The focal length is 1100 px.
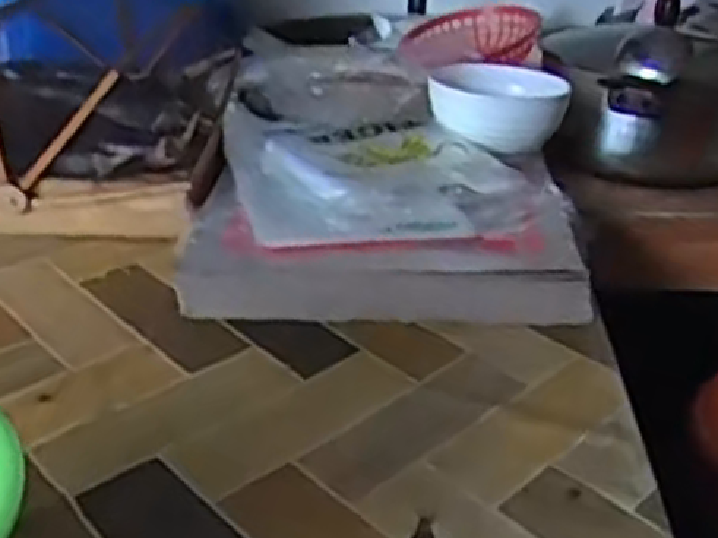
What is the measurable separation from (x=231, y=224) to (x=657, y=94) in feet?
1.30

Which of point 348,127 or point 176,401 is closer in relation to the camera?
point 176,401

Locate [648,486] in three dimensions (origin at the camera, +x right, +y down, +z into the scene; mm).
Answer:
(150, 112, 560)

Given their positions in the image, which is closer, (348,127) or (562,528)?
(562,528)

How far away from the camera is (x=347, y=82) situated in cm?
100.7

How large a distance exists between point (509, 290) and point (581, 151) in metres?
0.31

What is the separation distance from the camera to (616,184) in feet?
3.31

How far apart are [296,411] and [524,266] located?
0.665 feet

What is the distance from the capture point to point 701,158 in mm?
990

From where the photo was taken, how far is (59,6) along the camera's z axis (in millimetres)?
1142

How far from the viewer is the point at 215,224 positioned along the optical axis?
818 millimetres

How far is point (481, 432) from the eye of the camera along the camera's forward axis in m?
0.62

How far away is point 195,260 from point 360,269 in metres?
0.11

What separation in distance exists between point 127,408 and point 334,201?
0.27 m

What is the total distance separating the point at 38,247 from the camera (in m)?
0.83

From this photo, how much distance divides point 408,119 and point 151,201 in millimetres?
258

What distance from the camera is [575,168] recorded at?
1015 mm

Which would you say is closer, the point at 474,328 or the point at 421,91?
the point at 474,328

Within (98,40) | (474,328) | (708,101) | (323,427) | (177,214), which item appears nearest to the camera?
(323,427)

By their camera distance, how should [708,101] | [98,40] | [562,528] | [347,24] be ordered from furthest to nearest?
[347,24] > [98,40] > [708,101] > [562,528]

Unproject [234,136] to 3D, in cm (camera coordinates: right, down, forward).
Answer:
(-10.7, -11.5, 96.8)

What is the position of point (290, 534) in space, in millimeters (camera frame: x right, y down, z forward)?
(-32, 126, 530)

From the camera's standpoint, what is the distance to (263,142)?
37.81 inches
